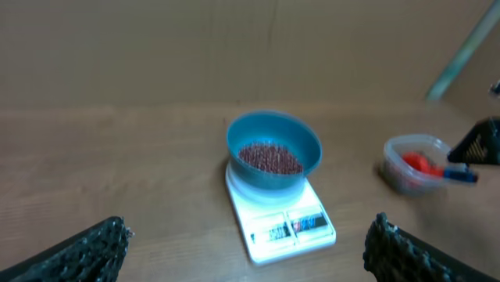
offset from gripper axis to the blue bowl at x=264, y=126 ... right by 3 cm; down by 13 cm
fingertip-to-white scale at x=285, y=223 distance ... 34 cm
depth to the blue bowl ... 51 cm
